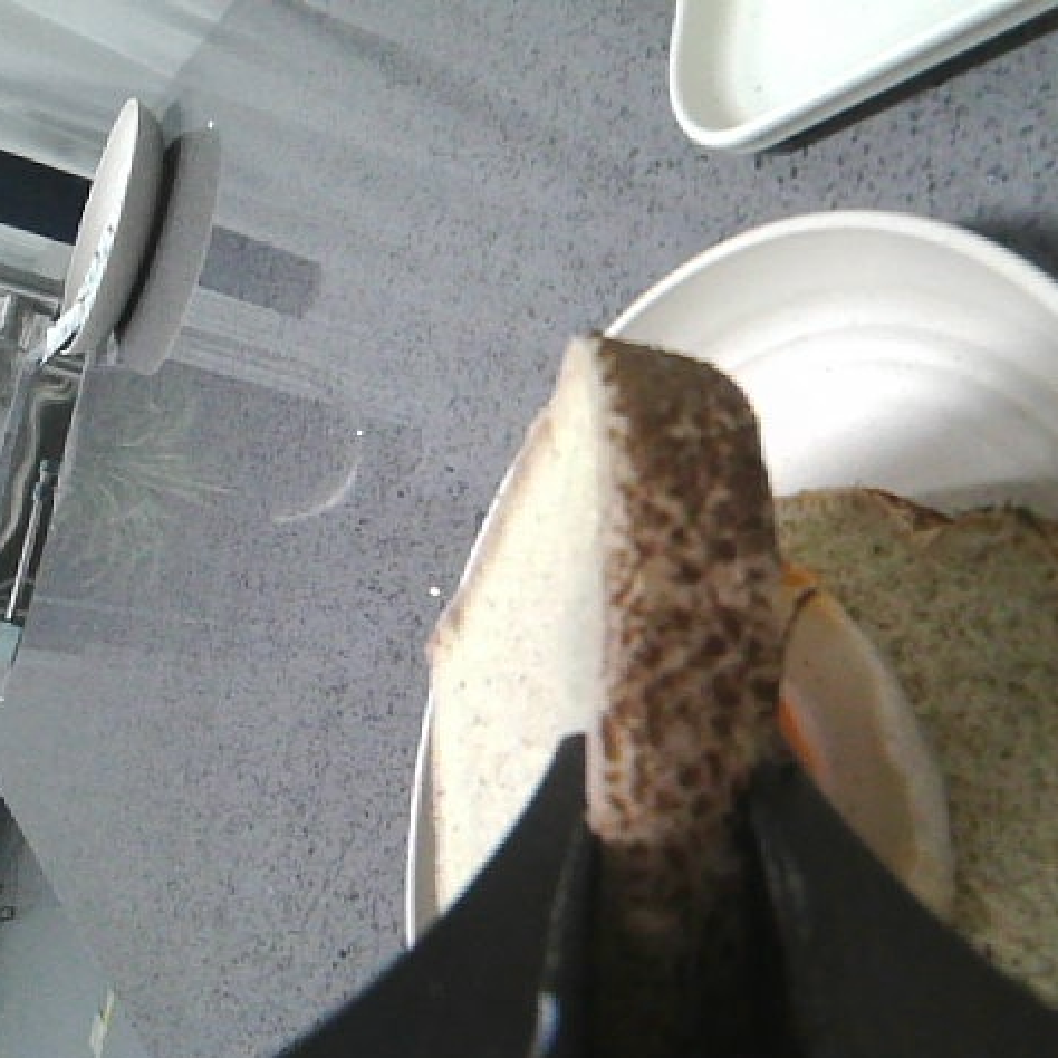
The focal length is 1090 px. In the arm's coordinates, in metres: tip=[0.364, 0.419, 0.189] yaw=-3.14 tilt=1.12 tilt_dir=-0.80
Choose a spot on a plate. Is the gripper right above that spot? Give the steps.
Plate: pixel (905, 358)
Going straight down, the gripper lands at: (984, 819)
Offset right in the picture ~ -0.014 m
Offset up in the picture ~ 0.077 m
Picture right, in the arm's axes = (cos(yaw), sin(yaw)) = (cos(-3.14), sin(-3.14)) = (-1.000, -0.002)
Picture up, in the arm's axes = (-sin(yaw), cos(yaw)) = (0.002, -1.000)
Move = offset right * picture right + offset up * picture up = -0.014 * (-1.000, -0.002) + 0.077 * (0.002, -1.000) = (0.014, -0.077) m
New position = tip + move = (0.364, 0.419) + (0.014, -0.077) = (0.378, 0.342) m
Distance to move = sqrt(0.014**2 + (-0.077)**2) = 0.078 m
Lined up (within 0.02 m)? 0.078 >= 0.02, so no
